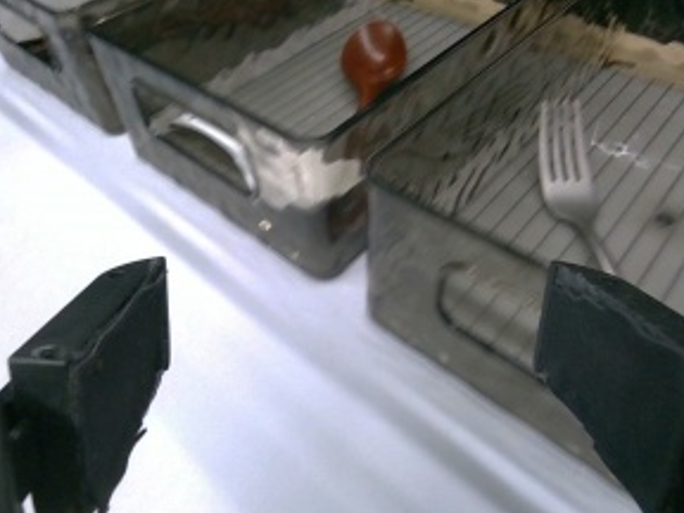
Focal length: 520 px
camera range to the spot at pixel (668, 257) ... 231mm
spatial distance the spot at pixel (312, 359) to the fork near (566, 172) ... 161mm
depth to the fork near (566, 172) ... 265mm
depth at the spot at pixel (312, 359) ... 201mm
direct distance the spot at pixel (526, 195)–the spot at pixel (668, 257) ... 64mm
